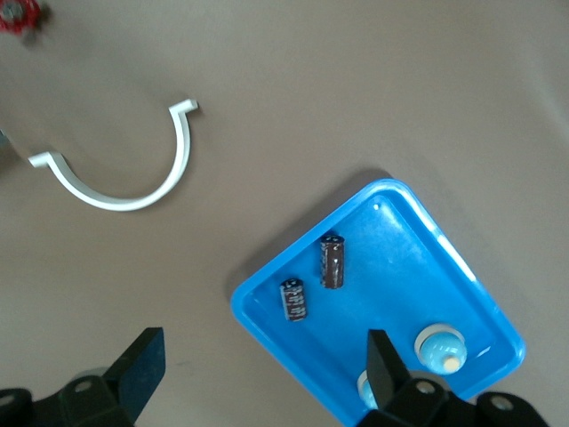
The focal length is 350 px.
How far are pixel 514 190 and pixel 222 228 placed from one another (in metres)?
0.364

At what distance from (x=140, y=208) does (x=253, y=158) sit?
6.09 inches

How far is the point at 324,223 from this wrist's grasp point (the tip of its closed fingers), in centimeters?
24.6

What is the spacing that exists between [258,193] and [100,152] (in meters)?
0.192

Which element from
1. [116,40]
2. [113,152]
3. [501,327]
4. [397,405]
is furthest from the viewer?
[501,327]

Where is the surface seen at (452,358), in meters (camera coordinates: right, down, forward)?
(0.209, 0.179, 0.435)

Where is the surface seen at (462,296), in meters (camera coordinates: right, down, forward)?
(0.234, 0.106, 0.457)

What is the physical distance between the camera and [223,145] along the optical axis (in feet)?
1.328

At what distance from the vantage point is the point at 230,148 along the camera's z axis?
406 millimetres

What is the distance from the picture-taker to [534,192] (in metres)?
0.421

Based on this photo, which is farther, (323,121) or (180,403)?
(180,403)

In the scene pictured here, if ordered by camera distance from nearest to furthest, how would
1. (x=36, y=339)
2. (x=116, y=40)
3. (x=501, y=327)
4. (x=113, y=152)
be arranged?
(x=116, y=40) < (x=113, y=152) < (x=501, y=327) < (x=36, y=339)

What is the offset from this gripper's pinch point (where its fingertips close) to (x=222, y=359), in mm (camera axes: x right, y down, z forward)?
(-81, 139, 321)

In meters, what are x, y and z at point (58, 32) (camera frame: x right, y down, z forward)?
(-0.248, -0.200, 0.370)

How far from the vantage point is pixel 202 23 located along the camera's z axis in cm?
36.9

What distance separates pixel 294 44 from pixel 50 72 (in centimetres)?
27.4

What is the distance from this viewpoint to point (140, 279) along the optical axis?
1.479ft

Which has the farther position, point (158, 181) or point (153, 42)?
point (158, 181)

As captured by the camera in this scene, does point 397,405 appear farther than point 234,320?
No

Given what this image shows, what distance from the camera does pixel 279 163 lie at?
0.411m

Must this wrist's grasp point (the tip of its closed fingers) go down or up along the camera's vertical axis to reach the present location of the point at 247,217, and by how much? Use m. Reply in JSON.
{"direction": "up", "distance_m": 0.062}

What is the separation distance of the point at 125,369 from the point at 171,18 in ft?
1.222

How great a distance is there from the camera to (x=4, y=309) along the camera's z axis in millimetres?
461

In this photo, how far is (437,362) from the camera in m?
0.439

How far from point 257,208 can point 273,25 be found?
0.206 metres

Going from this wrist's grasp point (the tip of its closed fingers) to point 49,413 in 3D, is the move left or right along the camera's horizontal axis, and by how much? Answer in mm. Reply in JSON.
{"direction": "left", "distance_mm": 59}

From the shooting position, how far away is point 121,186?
41.7 cm
